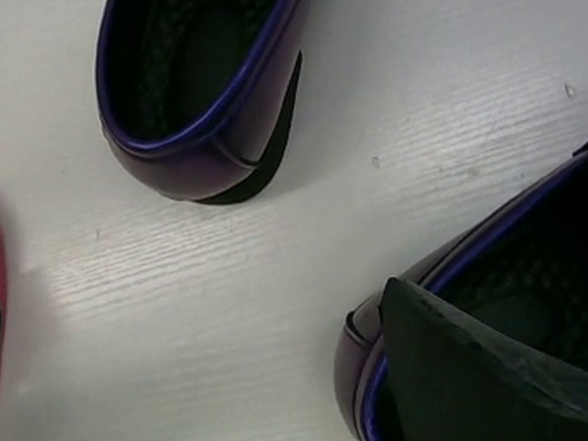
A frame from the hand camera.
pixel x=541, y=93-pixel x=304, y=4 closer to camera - pixel x=304, y=4
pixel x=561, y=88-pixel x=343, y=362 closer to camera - pixel x=343, y=362
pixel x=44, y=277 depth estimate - 35.5 centimetres
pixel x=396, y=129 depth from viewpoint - 33.0 centimetres
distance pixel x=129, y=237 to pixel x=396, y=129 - 14.7 centimetres
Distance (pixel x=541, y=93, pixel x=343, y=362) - 16.0 centimetres
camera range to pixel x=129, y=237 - 34.9 centimetres
